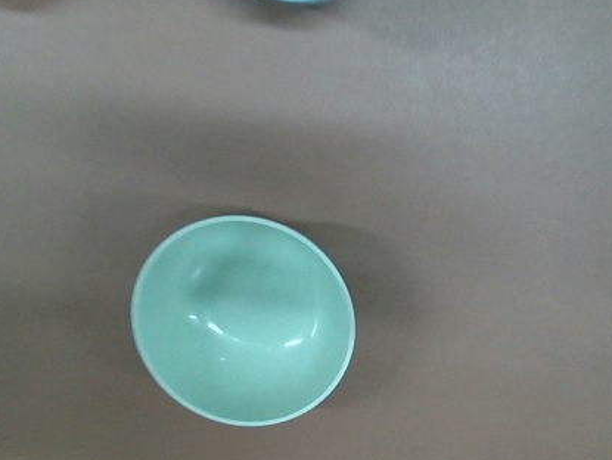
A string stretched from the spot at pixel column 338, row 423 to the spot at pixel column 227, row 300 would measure 121 mm.
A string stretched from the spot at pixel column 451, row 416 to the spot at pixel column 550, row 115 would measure 211 mm.
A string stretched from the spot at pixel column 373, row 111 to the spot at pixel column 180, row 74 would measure 122 mm.
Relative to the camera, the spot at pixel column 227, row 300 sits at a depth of 389 mm.
